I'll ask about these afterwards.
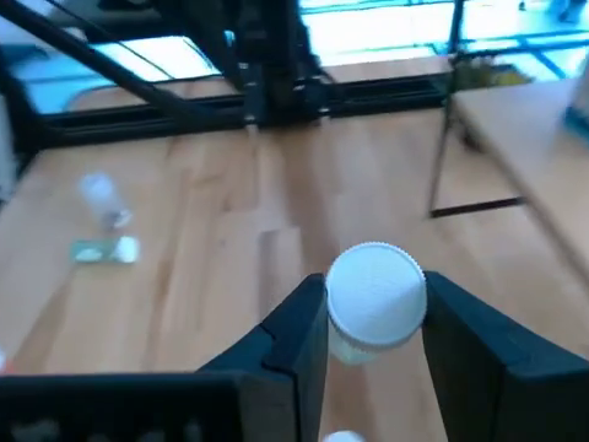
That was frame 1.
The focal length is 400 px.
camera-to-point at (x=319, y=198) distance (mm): 478
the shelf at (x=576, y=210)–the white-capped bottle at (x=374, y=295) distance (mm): 191
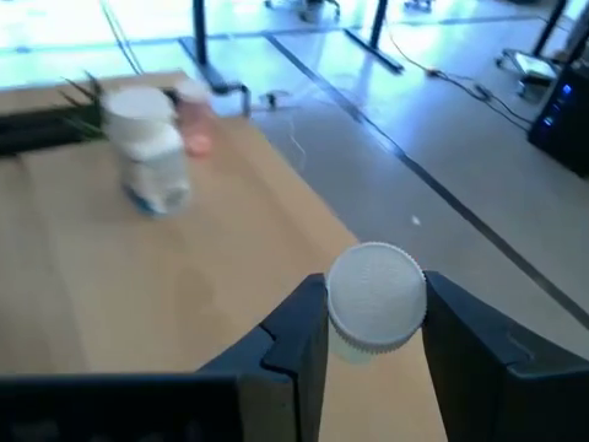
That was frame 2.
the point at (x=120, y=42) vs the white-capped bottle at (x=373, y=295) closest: white-capped bottle at (x=373, y=295)
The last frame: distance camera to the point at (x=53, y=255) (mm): 281
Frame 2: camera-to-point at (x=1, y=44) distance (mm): 2456
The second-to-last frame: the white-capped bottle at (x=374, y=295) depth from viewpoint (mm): 100
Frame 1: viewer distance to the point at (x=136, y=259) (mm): 439
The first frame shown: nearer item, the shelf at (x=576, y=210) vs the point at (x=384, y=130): shelf at (x=576, y=210)
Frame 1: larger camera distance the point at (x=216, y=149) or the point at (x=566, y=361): point at (x=216, y=149)
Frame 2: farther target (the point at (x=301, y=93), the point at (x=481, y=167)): point at (x=301, y=93)
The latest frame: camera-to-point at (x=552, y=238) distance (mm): 1829
